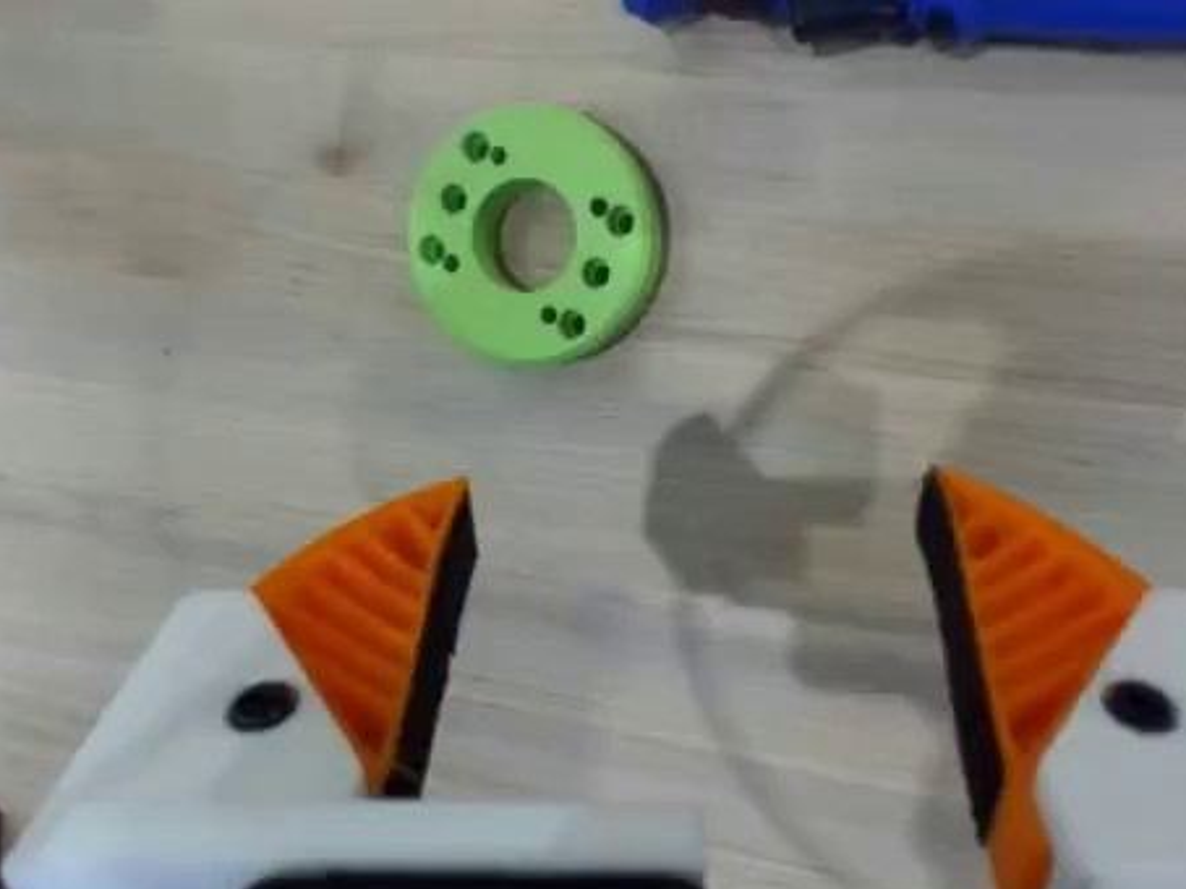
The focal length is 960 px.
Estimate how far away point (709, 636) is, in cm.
34.7
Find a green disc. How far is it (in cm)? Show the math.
Position in the image: (531, 145)
Edge pixels: (536, 105), (536, 362)
Apparent size = 362 - 105 = 257 px
Actual size: about 8.5 cm
Depth = focal length * actual size / apparent size = 960 * 8.5 / 257 = 31.8 cm
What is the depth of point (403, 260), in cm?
35.7
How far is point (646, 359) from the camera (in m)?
0.341
